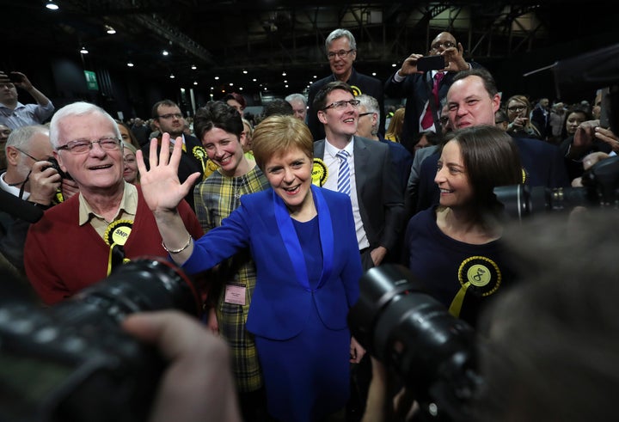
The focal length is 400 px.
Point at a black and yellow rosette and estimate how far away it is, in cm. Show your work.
Location: (475, 280)
Endpoints: (450, 313), (493, 260)
Span in the image = sqrt((493 - 450)^2 + (313 - 260)^2) = 68 px
Actual span: about 18.7 cm
Distance = focal length * actual span / span in the image = 400 * 18.7 / 68 = 110.0 cm
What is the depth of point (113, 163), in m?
1.145
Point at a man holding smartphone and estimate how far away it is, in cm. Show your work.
Location: (426, 84)
Endpoints: (401, 143), (450, 33)
Span in the image = sqrt((450 - 401)^2 + (143 - 33)^2) = 120 px
Actual span: about 62.2 cm
Distance = focal length * actual span / span in the image = 400 * 62.2 / 120 = 207.3 cm
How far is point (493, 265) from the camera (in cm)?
109.6
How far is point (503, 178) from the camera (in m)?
1.110
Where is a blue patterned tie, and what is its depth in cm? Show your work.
Location: (343, 173)
Endpoints: (342, 150), (346, 194)
Span in the image = sqrt((346 - 342)^2 + (194 - 150)^2) = 44 px
Actual span: about 19.5 cm
Distance = focal length * actual span / span in the image = 400 * 19.5 / 44 = 177.3 cm
